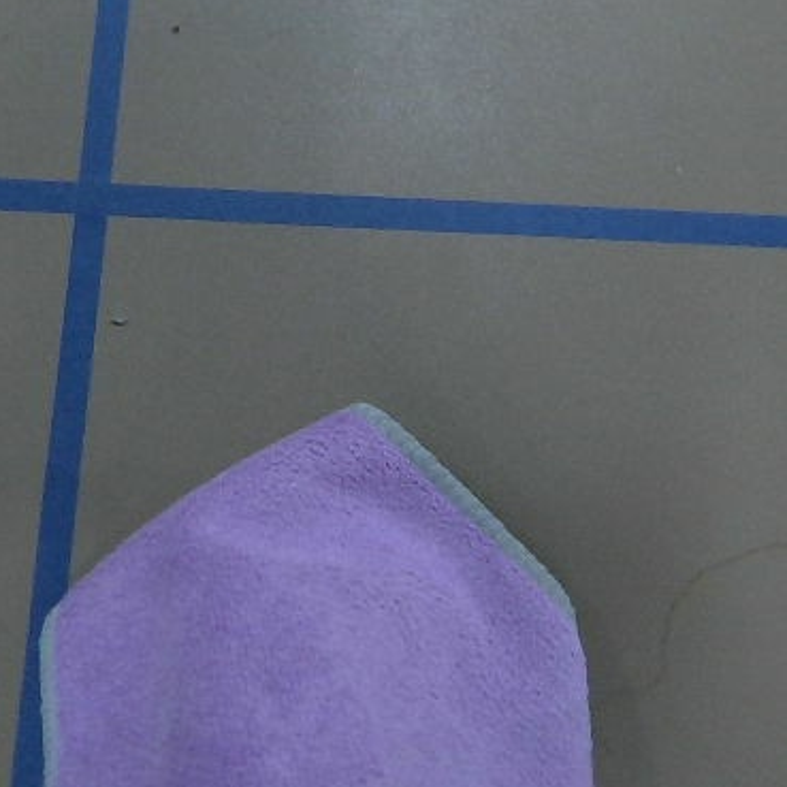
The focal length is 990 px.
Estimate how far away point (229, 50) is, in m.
0.311
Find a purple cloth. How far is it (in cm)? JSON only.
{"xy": [320, 653], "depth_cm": 22.2}
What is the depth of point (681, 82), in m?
0.307
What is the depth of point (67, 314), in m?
0.296
